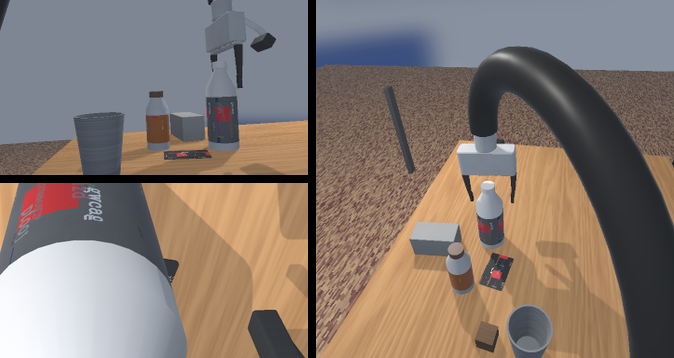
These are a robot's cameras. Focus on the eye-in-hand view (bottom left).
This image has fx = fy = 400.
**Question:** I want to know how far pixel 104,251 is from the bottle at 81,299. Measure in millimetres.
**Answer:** I get 19 millimetres.

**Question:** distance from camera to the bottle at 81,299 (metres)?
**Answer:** Close to 0.097 metres.

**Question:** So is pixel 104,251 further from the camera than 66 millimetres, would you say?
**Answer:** Yes.

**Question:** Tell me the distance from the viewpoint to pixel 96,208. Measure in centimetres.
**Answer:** It's 13.1 centimetres away.

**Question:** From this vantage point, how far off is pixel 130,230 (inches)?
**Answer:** It's roughly 5.1 inches from the lens.

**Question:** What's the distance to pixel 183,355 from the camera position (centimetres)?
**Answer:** I'd say 11.7 centimetres.

